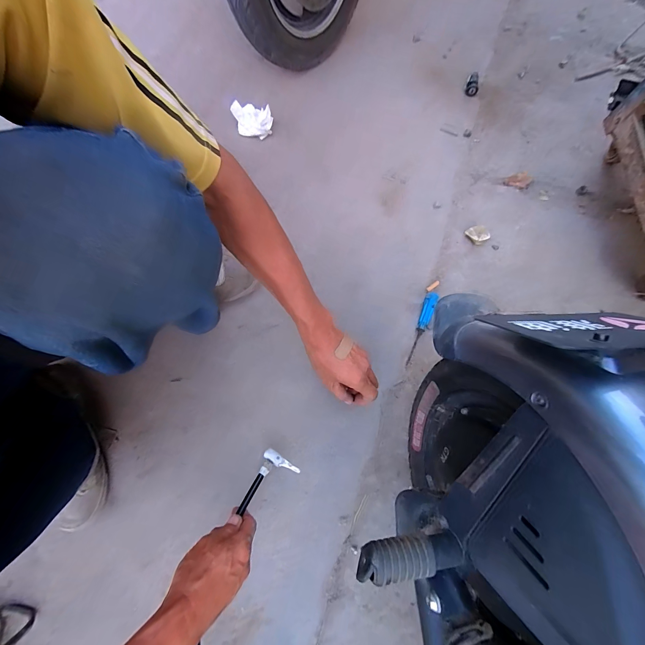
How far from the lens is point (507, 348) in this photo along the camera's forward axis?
0.281 meters

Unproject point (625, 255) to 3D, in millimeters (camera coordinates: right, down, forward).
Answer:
(606, -135, 597)

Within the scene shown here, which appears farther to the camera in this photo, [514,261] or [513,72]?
[513,72]

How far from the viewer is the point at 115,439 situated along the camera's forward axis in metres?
0.507

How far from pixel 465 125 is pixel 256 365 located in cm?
72.6

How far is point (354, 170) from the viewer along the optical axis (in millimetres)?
674

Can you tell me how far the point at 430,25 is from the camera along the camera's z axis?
29.39 inches

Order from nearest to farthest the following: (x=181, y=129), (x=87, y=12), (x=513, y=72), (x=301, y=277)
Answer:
1. (x=87, y=12)
2. (x=181, y=129)
3. (x=301, y=277)
4. (x=513, y=72)

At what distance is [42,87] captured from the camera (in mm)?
188

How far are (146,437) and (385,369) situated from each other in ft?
1.445

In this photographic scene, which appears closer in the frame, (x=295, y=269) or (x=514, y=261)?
(x=295, y=269)

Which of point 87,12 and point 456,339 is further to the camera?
point 456,339

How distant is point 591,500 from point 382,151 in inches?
28.15

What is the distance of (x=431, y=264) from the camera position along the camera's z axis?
613 mm

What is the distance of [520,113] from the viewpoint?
2.372 feet

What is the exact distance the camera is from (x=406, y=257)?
0.609m

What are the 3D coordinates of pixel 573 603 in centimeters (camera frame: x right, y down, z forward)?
(16.2, 18.1, 19.2)

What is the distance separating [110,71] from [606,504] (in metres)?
0.437

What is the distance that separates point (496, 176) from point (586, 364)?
24.19 inches

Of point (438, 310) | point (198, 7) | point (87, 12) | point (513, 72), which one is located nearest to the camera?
point (87, 12)

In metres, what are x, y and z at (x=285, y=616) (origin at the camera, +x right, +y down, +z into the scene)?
(-0.057, 0.450, 0.456)

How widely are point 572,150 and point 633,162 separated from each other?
0.178m

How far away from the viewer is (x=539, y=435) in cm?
23.0
